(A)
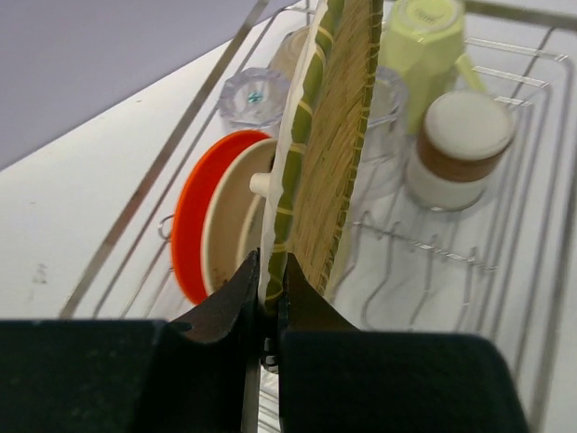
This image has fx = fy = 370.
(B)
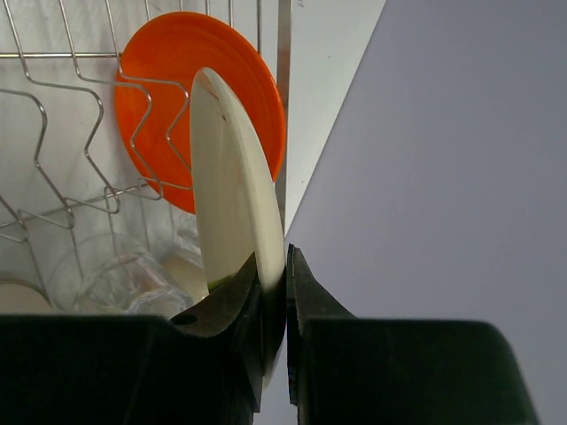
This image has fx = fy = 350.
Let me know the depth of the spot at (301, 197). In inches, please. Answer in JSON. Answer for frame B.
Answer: {"answer_in": 21.5}
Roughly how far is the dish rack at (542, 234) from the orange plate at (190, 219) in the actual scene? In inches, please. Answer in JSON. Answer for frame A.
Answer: {"answer_in": 12.9}
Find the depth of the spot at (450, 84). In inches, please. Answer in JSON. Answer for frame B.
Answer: {"answer_in": 18.1}
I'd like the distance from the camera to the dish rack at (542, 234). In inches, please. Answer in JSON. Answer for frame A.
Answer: {"answer_in": 13.6}
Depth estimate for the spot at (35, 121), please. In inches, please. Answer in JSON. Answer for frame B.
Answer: {"answer_in": 10.0}
